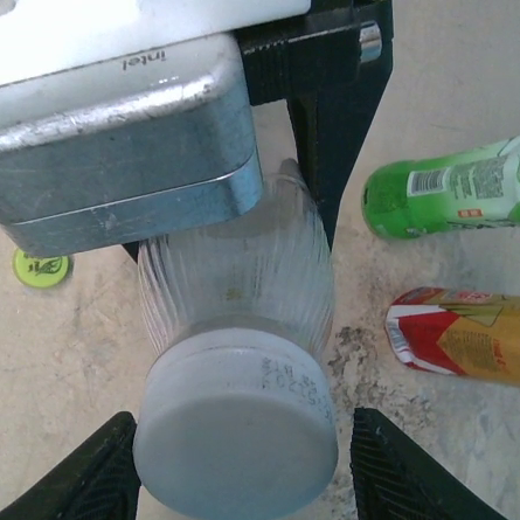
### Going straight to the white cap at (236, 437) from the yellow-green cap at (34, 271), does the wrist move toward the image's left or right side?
right

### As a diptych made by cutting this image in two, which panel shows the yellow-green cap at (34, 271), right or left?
left

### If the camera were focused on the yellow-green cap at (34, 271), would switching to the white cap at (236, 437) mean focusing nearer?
yes

